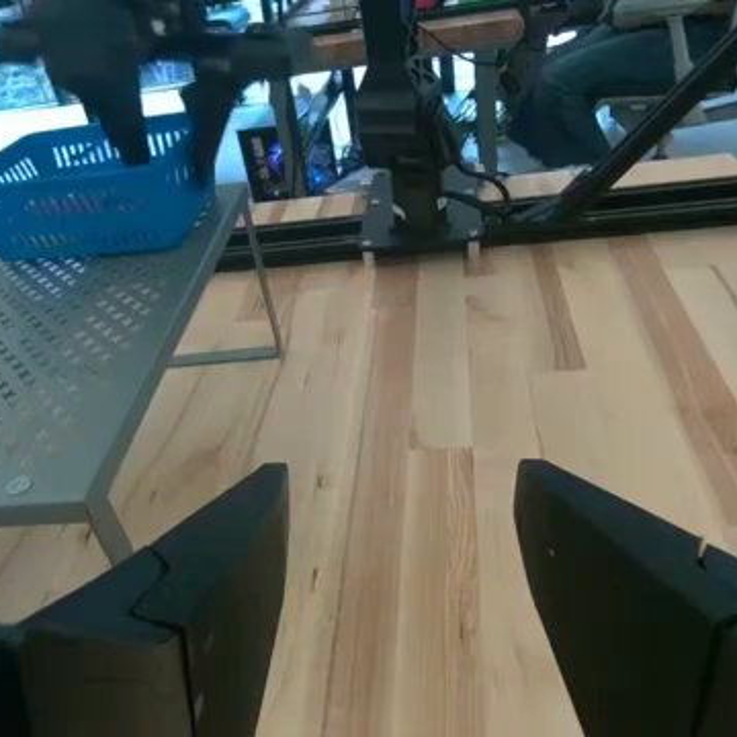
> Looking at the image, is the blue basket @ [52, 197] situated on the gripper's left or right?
Left.
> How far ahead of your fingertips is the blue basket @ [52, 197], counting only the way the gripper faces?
31 centimetres.
